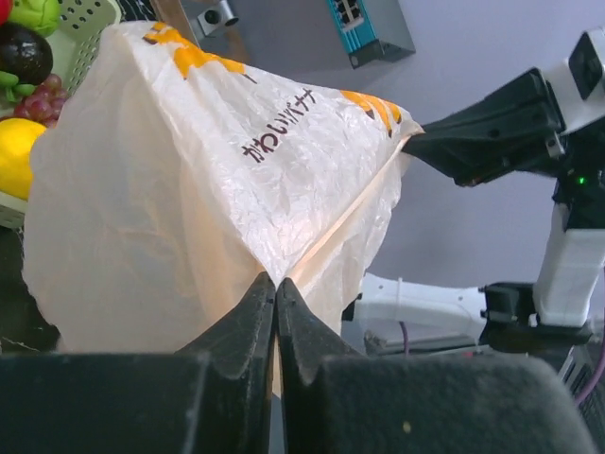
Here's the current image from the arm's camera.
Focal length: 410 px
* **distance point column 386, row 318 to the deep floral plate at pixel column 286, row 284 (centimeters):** Not visible
* **yellow citrus pixel:** column 4, row 156
